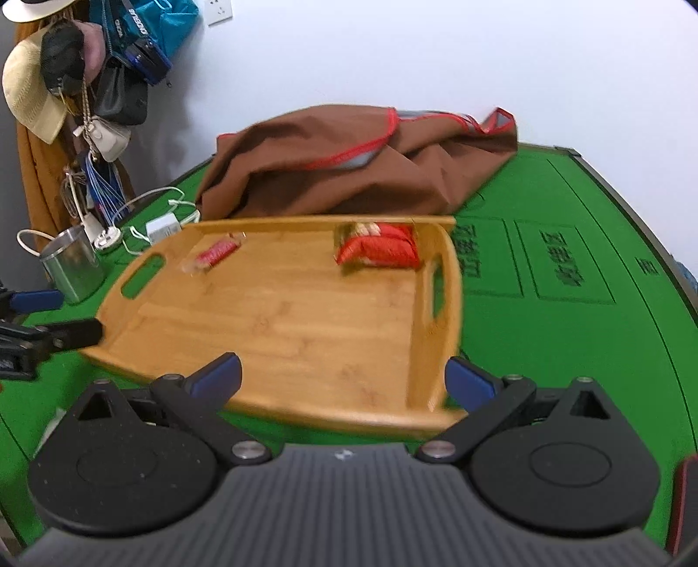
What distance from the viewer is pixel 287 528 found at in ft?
0.122

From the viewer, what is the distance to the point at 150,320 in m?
0.303

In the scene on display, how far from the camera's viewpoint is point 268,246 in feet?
1.271

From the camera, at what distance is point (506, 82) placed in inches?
23.71

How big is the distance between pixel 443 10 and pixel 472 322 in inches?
28.29

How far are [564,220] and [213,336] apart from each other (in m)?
0.469

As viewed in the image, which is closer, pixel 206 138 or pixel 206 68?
pixel 206 68

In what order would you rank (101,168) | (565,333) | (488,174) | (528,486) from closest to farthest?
(528,486) → (565,333) → (488,174) → (101,168)

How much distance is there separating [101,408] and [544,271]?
0.375 meters

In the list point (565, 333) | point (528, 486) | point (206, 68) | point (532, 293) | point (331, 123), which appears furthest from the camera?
point (206, 68)

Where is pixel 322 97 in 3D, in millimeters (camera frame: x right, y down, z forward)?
(-57, -471, 755)

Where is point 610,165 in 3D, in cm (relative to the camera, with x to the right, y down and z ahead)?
(71.4, -30.1, 61.6)

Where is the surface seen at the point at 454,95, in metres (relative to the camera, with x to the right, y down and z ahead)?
(0.266, -0.439, 0.665)

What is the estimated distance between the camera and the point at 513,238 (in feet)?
1.187

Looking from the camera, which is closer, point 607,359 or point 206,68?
point 607,359

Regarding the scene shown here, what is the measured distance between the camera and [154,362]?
0.256m

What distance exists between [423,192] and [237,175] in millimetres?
228

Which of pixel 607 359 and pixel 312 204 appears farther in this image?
pixel 312 204

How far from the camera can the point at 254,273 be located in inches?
13.63

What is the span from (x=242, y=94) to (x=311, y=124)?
1.835ft

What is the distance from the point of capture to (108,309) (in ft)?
0.960

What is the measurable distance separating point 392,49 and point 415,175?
0.513 m

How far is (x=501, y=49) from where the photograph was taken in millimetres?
554
